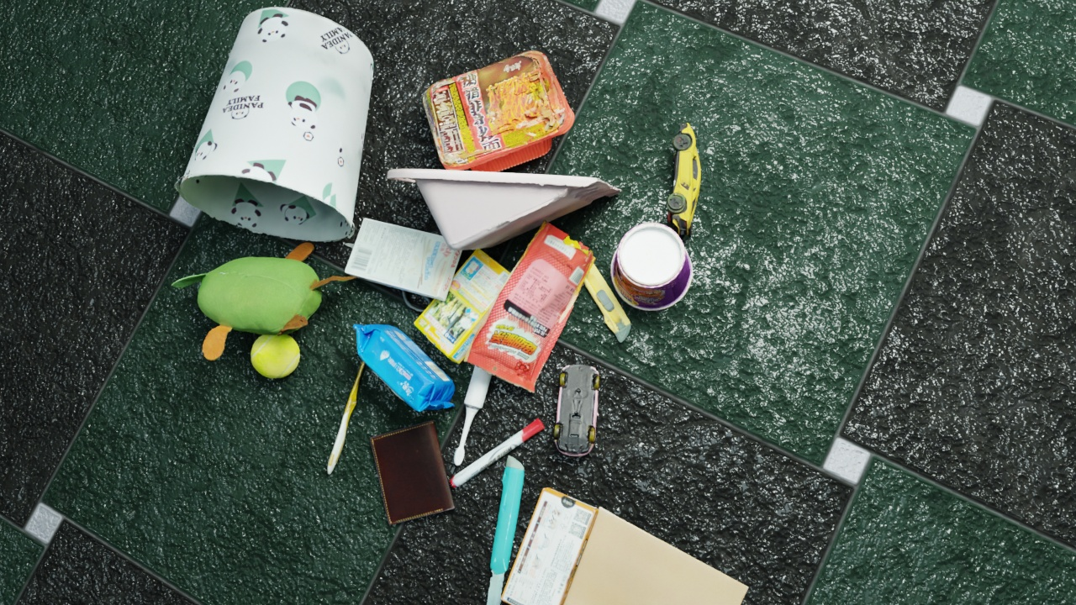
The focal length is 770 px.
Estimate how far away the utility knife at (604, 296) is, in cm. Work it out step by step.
Opposite edges: (588, 270), (626, 337)
Real span across the view ≈ 10.5 cm
Apparent span = √((626 − 588)² + (337 − 270)²) = 77 px
Distance = focal length × real span ÷ apparent span = 770 × 10.5 ÷ 77 = 105.0 cm
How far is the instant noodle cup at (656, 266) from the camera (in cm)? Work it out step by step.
Opposite edges: (650, 222), (650, 310)
Real span across the view ≈ 11.5 cm
Apparent span = 310 − 222 = 88 px
Distance = focal length × real span ÷ apparent span = 770 × 11.5 ÷ 88 = 100.6 cm
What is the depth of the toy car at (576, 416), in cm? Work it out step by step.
Opposite edges: (581, 364), (571, 456)
Real span across the view ≈ 12.2 cm
Apparent span = √((581 − 571)² + (456 − 364)²) = 93 px
Distance = focal length × real span ÷ apparent span = 770 × 12.2 ÷ 93 = 101.0 cm
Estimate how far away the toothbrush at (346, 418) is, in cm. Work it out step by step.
Opposite edges: (363, 363), (329, 474)
Real span across the view ≈ 16.2 cm
Apparent span = √((363 − 329)² + (474 − 363)²) = 116 px
Distance = focal length × real span ÷ apparent span = 770 × 16.2 ÷ 116 = 107.5 cm
